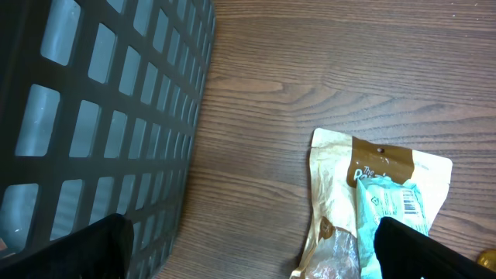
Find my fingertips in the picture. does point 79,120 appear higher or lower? higher
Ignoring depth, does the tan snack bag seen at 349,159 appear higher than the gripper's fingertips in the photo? yes
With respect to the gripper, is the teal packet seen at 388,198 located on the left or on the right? right
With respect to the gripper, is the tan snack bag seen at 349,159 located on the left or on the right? right
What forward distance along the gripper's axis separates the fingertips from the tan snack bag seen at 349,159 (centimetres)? 16.5 centimetres
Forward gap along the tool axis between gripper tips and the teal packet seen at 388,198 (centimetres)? 12.5 centimetres
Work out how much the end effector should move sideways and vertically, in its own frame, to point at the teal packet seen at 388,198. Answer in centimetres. right 13.8 centimetres and down 8.8 centimetres
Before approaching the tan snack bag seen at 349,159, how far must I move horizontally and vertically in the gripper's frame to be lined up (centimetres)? right 10.9 centimetres and down 6.6 centimetres
